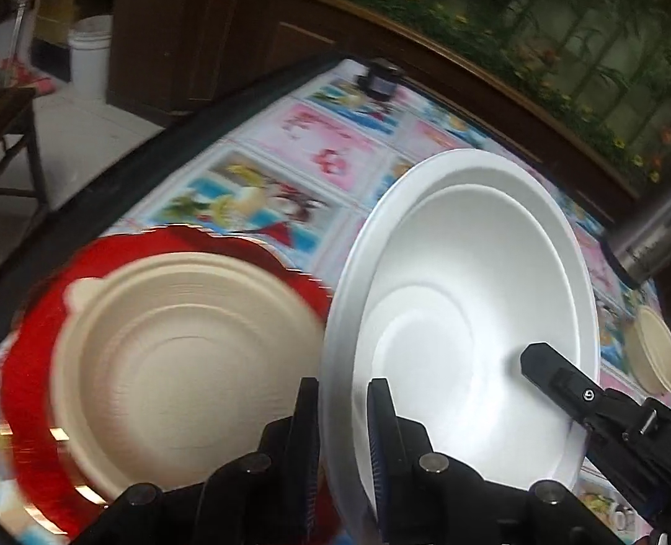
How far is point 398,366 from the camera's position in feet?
0.524

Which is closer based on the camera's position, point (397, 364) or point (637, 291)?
point (397, 364)

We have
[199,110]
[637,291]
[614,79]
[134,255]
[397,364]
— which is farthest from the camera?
[614,79]

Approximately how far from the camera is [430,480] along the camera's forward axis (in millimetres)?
70

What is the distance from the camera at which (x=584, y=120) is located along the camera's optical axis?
3.521 ft

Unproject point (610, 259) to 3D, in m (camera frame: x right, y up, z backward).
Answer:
(0.470, 0.028, -0.532)

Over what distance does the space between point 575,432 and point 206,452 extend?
0.195 metres

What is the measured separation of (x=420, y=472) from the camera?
0.073 metres

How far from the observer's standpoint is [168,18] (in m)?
1.071

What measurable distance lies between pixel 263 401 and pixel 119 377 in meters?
0.077

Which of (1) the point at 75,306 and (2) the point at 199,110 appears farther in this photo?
(2) the point at 199,110

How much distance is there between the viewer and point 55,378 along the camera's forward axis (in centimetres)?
13.4

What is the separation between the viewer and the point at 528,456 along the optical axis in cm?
16.0

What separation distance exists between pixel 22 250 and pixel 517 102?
4.339 feet

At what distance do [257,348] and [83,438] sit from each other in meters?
0.104

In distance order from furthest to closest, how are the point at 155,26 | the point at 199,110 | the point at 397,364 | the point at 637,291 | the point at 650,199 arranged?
1. the point at 155,26
2. the point at 637,291
3. the point at 650,199
4. the point at 199,110
5. the point at 397,364

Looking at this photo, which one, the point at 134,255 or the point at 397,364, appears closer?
the point at 397,364

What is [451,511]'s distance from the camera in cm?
5.9

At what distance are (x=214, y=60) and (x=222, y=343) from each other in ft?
4.712

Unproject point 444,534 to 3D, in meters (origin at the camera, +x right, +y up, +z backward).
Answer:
(0.019, -0.047, -0.055)

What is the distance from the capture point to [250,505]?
0.214ft

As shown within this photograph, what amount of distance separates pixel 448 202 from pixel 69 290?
19.1 centimetres

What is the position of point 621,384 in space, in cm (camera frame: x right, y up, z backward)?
(34.9, -13.3, -35.6)
